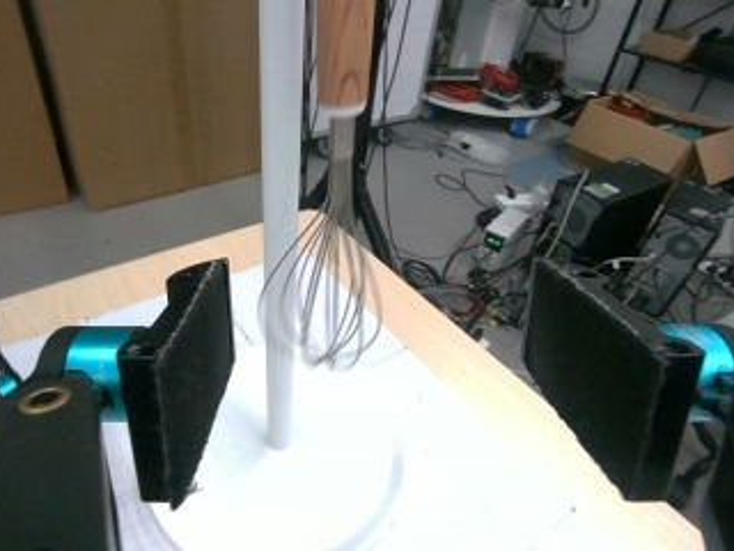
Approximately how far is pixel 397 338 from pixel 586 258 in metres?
1.226

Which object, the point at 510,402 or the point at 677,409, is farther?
the point at 510,402

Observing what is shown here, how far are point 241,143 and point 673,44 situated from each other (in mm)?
2144

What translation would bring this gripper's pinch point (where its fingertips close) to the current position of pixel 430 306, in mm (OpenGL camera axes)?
(71, -29, -468)

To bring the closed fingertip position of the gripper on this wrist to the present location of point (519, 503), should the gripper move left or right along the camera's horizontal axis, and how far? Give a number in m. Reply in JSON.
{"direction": "right", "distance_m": 0.116}

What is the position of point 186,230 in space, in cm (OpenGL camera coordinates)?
(-62.3, 15.4, -167.5)

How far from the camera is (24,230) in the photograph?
5.096 ft

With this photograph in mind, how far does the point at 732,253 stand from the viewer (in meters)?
2.037

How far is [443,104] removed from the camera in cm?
264.8

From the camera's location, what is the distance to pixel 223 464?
36.9 centimetres

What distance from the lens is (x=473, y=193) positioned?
217.0cm

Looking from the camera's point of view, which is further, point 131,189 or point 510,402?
point 131,189

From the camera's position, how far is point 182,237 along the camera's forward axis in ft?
5.381

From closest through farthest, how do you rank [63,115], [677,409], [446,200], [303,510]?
[677,409] < [303,510] < [63,115] < [446,200]

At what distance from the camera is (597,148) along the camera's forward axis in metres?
2.392

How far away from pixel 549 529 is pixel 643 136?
7.436ft

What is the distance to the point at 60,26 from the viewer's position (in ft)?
4.373

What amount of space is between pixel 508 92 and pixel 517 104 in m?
0.081

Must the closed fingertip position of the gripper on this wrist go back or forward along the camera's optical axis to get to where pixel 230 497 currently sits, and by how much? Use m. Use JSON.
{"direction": "forward", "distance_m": 0.239}

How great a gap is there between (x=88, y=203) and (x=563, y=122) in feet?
8.463

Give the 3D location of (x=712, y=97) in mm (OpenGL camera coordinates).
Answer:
(1731, 898, -2643)

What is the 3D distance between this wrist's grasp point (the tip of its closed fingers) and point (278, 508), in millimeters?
293

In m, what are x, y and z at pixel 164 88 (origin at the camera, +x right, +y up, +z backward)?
(-0.682, 0.627, -1.616)

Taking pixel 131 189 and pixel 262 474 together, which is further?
pixel 131 189

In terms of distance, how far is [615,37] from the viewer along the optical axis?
9.348ft

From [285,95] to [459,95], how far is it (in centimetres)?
269.4

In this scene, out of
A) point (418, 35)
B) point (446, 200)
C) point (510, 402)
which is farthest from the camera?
point (418, 35)
